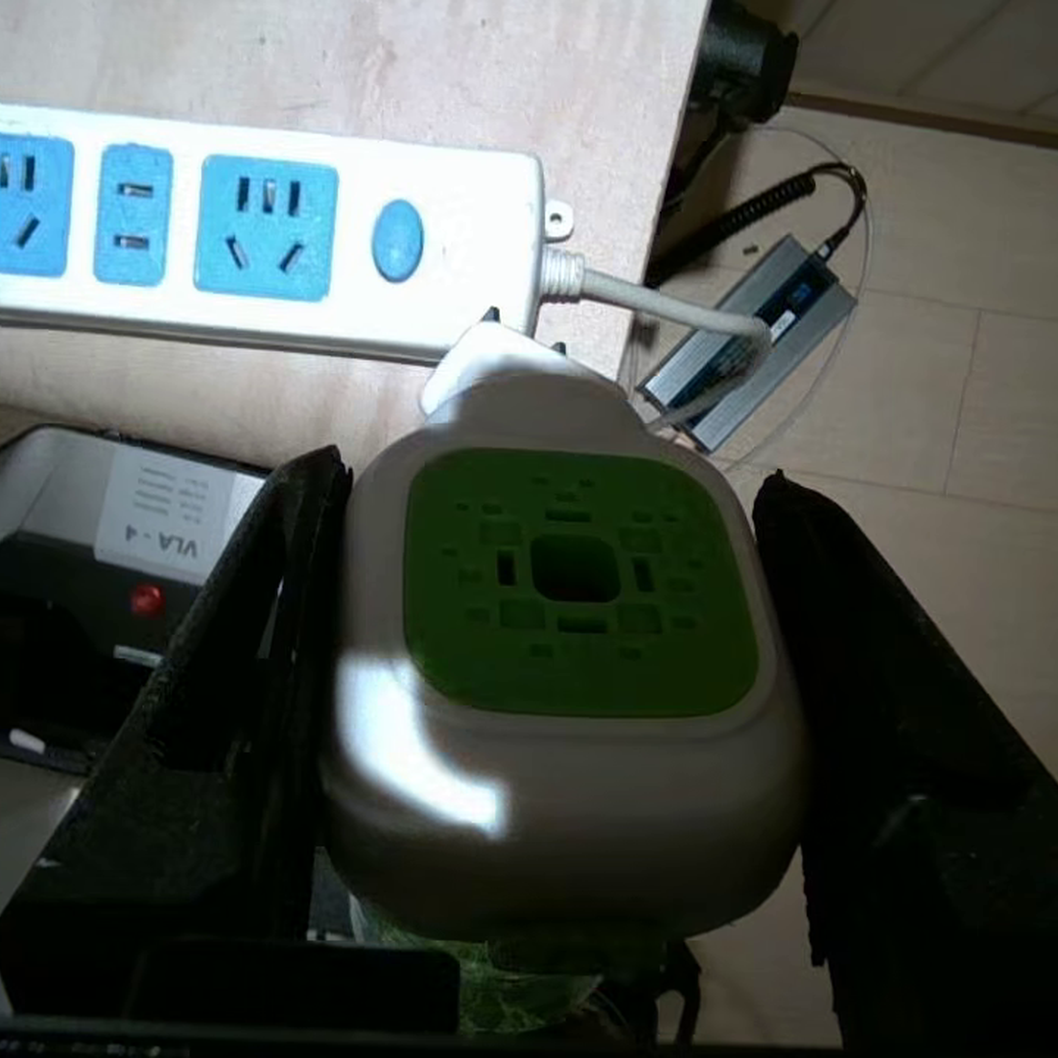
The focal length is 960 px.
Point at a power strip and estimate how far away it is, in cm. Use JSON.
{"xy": [63, 218], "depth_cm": 23.4}
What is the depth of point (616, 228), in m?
0.256
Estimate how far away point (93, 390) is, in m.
0.280
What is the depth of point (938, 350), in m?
0.998
